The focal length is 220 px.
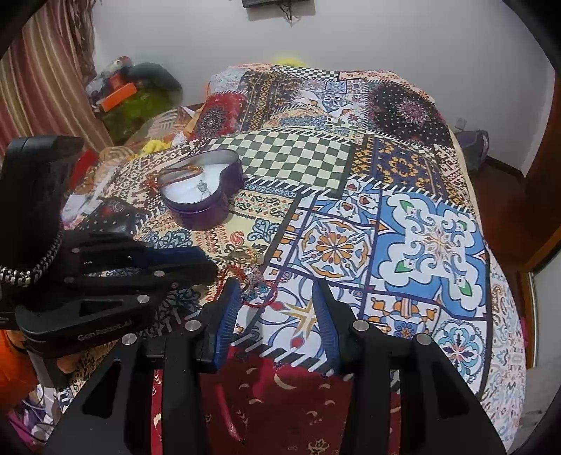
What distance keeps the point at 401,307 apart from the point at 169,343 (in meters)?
0.143

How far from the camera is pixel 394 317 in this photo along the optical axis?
0.395 ft

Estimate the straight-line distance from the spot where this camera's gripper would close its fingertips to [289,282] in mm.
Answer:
31

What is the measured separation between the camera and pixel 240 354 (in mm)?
114

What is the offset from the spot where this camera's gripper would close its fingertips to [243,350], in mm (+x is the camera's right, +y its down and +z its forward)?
(-20, 36, -13)

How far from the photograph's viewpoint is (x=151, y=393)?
5.5cm

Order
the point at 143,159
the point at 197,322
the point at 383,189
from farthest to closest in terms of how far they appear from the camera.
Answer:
1. the point at 143,159
2. the point at 383,189
3. the point at 197,322

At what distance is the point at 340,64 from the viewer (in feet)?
3.204

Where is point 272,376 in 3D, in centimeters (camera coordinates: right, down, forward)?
(-0.1, 7.9, 9.8)

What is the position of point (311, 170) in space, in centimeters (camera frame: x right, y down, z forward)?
(4.3, -7.1, 24.2)

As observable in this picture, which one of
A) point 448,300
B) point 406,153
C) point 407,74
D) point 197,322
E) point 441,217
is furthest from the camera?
point 407,74

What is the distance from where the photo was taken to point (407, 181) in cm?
21.7

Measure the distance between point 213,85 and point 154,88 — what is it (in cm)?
114.1

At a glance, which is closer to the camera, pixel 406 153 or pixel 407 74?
pixel 406 153

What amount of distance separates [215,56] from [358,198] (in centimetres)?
155.6

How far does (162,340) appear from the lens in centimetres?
6.9

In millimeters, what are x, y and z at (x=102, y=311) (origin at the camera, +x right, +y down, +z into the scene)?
(-85, 40, 77)

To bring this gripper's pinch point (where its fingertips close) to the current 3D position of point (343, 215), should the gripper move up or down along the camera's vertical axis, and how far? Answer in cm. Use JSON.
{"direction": "up", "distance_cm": 5.2}

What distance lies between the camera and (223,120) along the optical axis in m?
0.537

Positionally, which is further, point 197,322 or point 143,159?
point 143,159

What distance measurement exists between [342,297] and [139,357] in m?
0.130

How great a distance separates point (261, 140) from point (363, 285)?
0.750 feet

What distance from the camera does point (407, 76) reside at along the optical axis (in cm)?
86.6

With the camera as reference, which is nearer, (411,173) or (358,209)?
(358,209)

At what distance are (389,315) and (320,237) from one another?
8.8 centimetres

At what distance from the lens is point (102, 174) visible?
2.280 ft

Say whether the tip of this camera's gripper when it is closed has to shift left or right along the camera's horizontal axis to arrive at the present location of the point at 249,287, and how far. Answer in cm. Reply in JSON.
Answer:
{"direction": "left", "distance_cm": 1.9}
